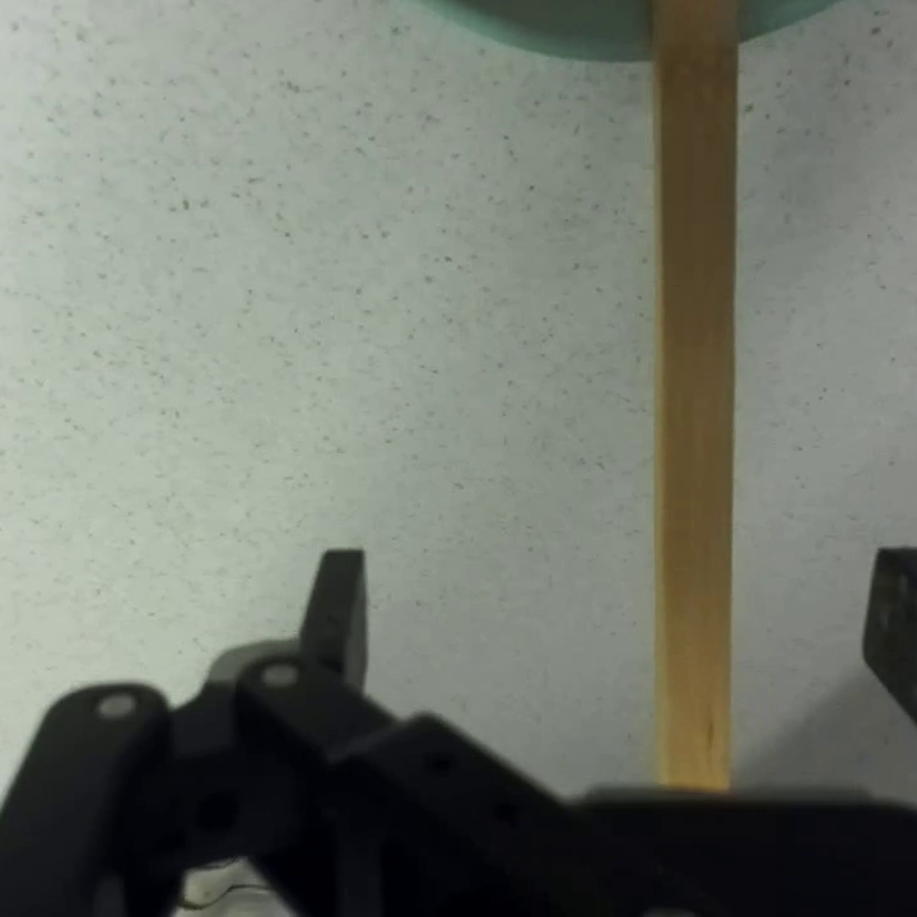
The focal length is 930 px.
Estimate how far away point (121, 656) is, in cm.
43.4
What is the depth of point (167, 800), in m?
0.11
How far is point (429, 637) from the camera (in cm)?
45.4
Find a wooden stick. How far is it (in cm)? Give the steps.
Pixel: (703, 329)
Edges: (657, 394), (732, 394)
Size in pixels = 732 − 657 = 75 px
True size ≈ 1.5 cm
Depth = focal length × true size ÷ size in pixels = 930 × 1.5 ÷ 75 = 18.6 cm
